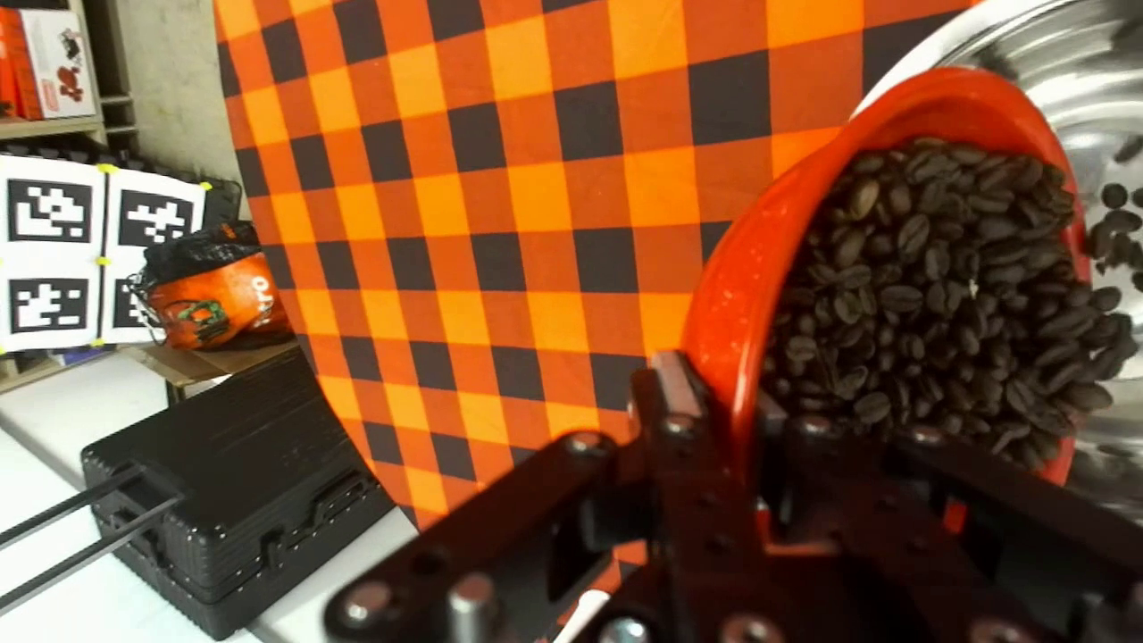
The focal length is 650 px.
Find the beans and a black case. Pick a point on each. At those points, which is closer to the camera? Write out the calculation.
Beans: pixel (929, 295), depth ≈ 18.6 cm
Black case: pixel (223, 481), depth ≈ 131.6 cm
Comparison: 18.6 < 131.6
Answer: beans
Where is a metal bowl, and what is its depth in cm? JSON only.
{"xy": [1095, 98], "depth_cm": 24.6}
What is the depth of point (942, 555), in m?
0.086
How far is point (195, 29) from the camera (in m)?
1.698
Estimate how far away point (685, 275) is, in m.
0.376
